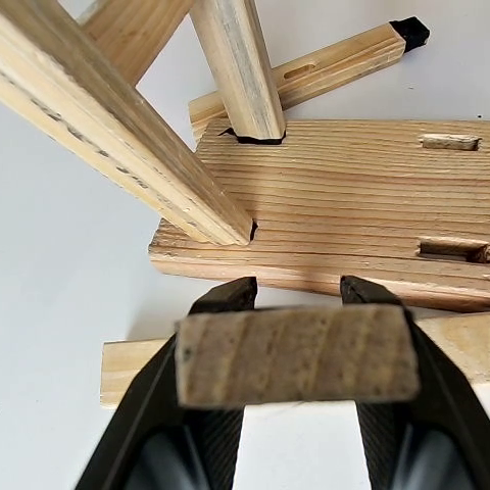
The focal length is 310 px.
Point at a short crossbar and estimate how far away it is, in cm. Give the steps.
Pixel: (294, 354)
Endpoints: (175, 362), (413, 351)
Size in the image = sqrt((413 - 175)^2 + (362 - 351)^2) = 238 px
Real size ≈ 4.5 cm
Depth = focal length * real size / size in the image = 310 * 4.5 / 238 = 5.9 cm
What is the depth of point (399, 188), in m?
0.182
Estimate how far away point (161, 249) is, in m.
0.184
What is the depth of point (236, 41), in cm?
16.4
